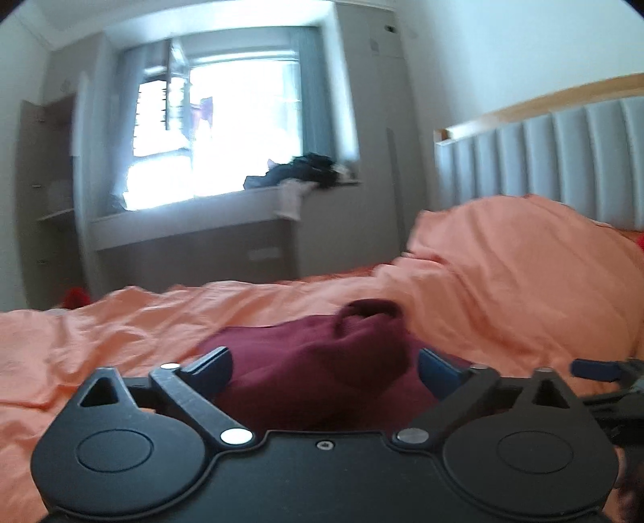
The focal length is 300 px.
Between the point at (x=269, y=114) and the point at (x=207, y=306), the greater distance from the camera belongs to the point at (x=269, y=114).
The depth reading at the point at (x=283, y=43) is 209 cm.
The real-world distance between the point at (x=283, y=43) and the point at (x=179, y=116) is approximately 113 cm.
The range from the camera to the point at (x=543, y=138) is 82 cm.
